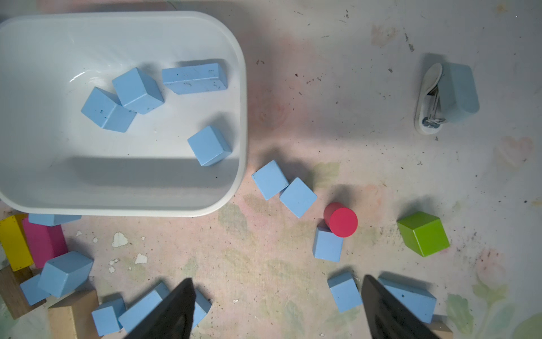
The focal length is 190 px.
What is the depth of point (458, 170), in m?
0.223
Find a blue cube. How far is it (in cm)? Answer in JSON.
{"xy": [202, 78], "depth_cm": 20.1}
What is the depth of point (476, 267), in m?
0.226
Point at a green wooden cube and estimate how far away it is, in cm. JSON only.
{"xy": [420, 227], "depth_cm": 19.9}
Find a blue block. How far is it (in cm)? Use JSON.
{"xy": [136, 87], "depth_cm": 20.4}
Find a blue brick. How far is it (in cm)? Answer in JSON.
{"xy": [66, 270], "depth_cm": 21.9}
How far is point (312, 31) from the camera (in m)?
0.223
